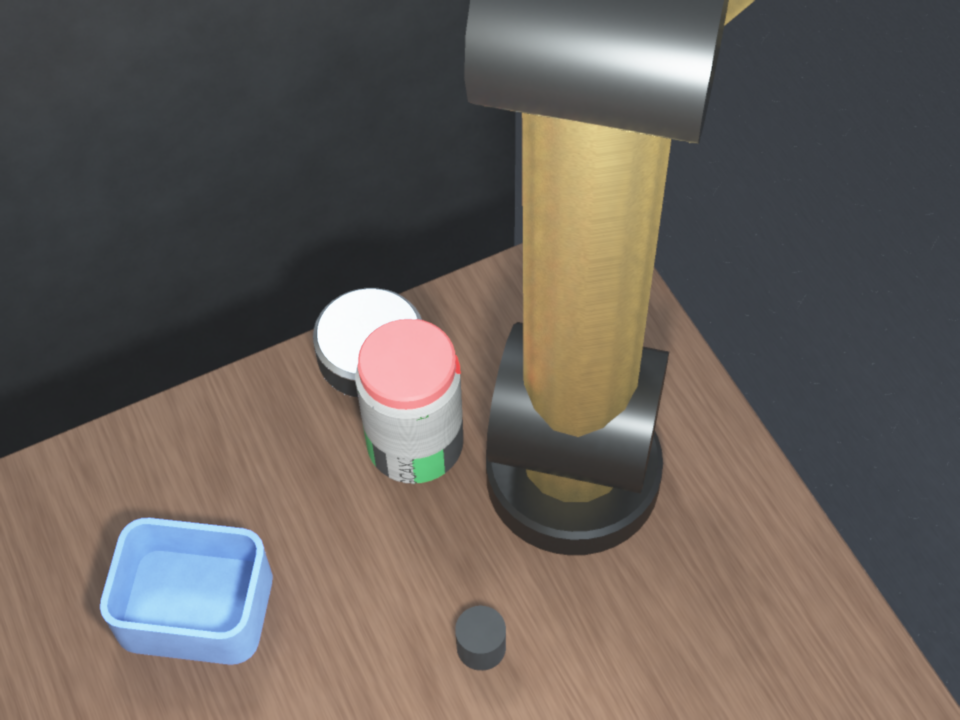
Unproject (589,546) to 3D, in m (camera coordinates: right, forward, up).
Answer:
(0.078, 1.050, -0.132)

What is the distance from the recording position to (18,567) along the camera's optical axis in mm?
1067

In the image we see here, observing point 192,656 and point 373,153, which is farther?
point 373,153

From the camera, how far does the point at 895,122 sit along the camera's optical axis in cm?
208.8

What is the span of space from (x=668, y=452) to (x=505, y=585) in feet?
0.535

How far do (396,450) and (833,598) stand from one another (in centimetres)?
32.6

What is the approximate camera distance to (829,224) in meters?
1.994

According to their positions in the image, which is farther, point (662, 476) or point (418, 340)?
point (662, 476)

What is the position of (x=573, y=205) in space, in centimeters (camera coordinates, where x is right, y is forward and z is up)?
(4.7, 74.1, 7.7)

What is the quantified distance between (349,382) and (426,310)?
103mm

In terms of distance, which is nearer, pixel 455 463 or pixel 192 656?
pixel 192 656

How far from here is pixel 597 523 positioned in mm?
1040

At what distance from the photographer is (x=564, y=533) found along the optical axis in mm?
1038

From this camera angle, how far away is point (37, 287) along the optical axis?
1.286 m

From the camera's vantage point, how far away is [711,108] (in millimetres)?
2107

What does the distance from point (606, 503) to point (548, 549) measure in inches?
2.13

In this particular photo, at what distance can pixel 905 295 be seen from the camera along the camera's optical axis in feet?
6.334
